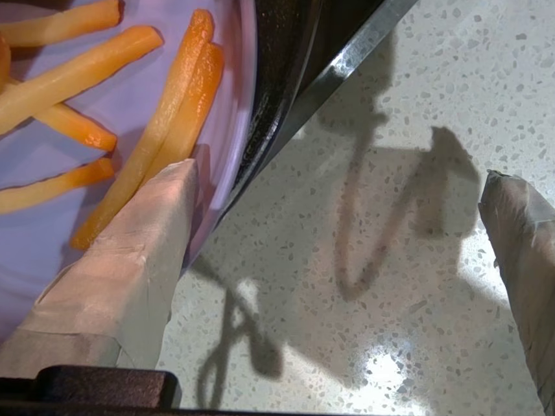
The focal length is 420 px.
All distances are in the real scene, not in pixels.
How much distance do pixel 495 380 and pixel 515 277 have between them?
0.100 m

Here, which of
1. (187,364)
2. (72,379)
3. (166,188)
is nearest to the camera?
(72,379)

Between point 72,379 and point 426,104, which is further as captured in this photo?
point 426,104

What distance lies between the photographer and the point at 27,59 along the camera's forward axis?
162 millimetres

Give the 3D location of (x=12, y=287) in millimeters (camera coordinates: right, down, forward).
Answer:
(-100, 30, 164)

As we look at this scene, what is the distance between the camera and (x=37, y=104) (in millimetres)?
154

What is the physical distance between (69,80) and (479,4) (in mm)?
161

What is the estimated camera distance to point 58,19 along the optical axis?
15.7cm

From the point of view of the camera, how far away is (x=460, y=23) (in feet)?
0.545

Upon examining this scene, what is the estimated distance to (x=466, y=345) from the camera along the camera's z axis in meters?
0.176

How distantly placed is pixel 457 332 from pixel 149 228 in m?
0.142

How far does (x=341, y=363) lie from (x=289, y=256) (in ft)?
0.183

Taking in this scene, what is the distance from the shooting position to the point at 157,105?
0.506 ft

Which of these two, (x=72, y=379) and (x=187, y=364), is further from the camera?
(x=187, y=364)

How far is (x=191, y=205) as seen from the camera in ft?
0.391

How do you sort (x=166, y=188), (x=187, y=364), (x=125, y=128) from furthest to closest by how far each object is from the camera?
1. (x=187, y=364)
2. (x=125, y=128)
3. (x=166, y=188)

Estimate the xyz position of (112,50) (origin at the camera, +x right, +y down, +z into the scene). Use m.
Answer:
(-0.058, -0.056, 0.150)

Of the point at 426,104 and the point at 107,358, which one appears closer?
the point at 107,358

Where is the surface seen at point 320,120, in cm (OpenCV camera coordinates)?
(1.9, -3.9, 18.5)

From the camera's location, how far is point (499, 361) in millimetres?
174

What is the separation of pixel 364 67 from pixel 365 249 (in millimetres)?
79

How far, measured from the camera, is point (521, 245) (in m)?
0.098

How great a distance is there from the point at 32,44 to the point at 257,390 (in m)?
0.180
